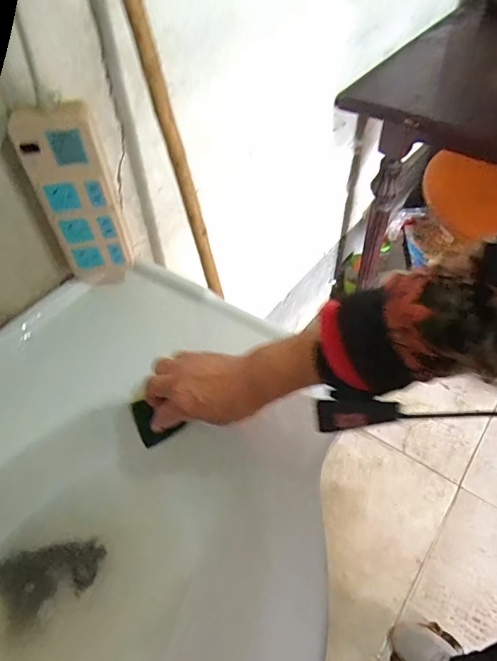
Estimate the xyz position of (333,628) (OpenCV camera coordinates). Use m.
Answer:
(0.193, 0.680, 0.995)

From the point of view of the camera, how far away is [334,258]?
4.945 ft

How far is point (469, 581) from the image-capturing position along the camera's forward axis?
41.01 inches

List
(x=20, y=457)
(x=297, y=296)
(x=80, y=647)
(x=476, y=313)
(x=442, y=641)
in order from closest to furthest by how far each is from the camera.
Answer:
1. (x=476, y=313)
2. (x=80, y=647)
3. (x=20, y=457)
4. (x=442, y=641)
5. (x=297, y=296)

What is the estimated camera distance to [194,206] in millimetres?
624

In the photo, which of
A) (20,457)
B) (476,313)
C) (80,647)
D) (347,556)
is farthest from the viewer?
(347,556)

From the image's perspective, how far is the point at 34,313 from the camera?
0.568 m

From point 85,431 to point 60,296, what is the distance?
0.179m

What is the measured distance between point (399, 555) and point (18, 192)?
1.135 meters

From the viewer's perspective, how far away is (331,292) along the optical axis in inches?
63.00

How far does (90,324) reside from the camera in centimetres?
58.1

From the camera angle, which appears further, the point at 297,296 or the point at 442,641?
the point at 297,296

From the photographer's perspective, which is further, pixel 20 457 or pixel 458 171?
pixel 458 171

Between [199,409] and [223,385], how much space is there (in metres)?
0.040

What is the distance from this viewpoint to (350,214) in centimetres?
142.4

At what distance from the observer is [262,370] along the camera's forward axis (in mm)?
390

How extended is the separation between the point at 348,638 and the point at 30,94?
1.154m

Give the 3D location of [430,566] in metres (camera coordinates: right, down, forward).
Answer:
(0.442, 0.574, 1.063)

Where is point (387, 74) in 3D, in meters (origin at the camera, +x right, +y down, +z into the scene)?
(0.308, -0.568, 1.021)

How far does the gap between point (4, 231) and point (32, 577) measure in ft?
1.271

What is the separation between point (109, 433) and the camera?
1.774 ft

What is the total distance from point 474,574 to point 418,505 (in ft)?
0.660

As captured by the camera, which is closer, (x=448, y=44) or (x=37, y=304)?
(x=37, y=304)
